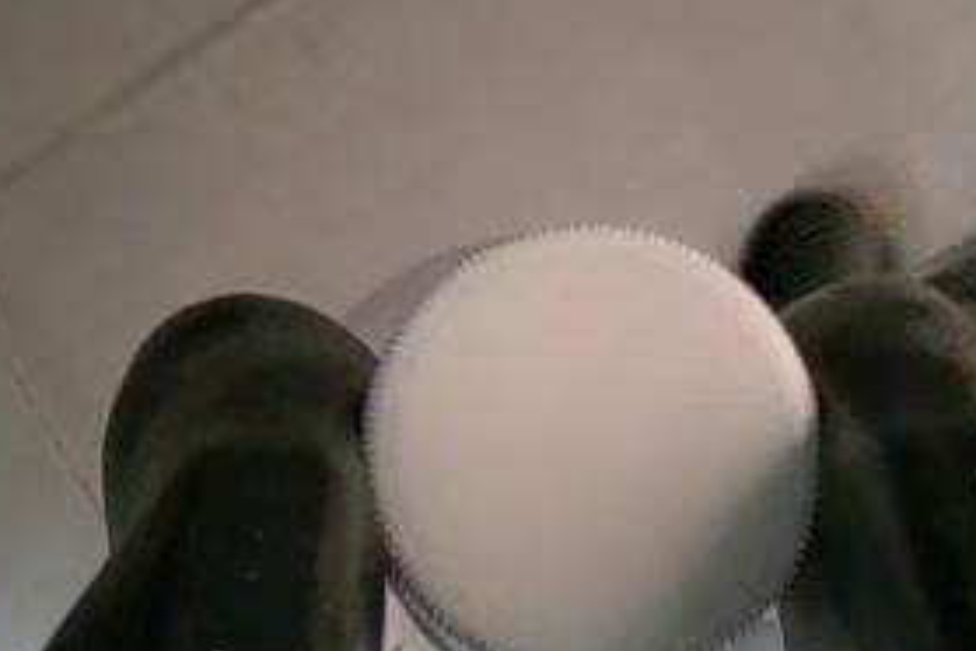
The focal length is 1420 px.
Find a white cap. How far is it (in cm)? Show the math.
Location: (592, 407)
Endpoints: (372, 462), (813, 462)
Apparent size = 813 - 372 = 441 px
Real size ≈ 2.6 cm
Distance = focal length × real size / apparent size = 1420 × 2.6 / 441 = 8.4 cm
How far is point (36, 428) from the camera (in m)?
0.715
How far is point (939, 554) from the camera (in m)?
0.068
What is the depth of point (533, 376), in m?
0.085
